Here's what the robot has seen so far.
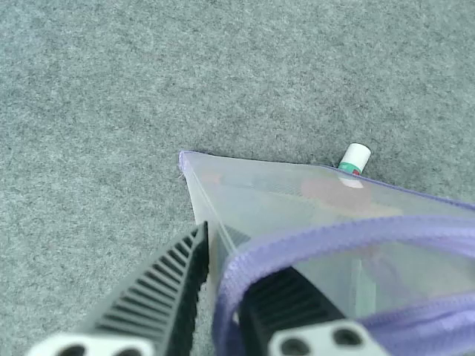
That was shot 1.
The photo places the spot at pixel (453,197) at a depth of 31.2 centimetres.
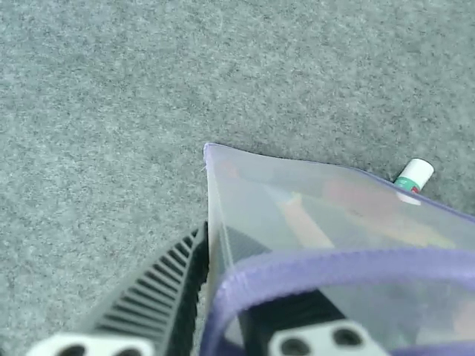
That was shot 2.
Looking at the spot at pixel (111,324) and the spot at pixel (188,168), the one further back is the spot at pixel (188,168).
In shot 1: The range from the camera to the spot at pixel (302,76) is 31.8 centimetres.
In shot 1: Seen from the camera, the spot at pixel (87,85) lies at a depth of 29.4 centimetres.
